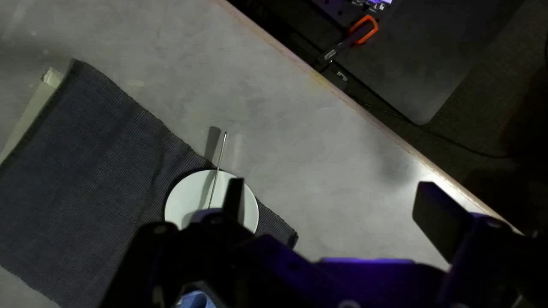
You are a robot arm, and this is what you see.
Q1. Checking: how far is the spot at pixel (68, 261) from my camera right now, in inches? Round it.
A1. approx. 19 inches

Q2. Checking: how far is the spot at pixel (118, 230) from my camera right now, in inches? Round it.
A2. approx. 19 inches

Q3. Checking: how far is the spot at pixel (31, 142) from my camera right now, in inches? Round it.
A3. approx. 18 inches

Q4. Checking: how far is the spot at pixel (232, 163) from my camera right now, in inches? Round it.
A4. approx. 19 inches

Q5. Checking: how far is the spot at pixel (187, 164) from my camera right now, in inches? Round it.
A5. approx. 19 inches

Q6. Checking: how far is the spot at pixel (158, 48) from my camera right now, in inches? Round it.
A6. approx. 18 inches

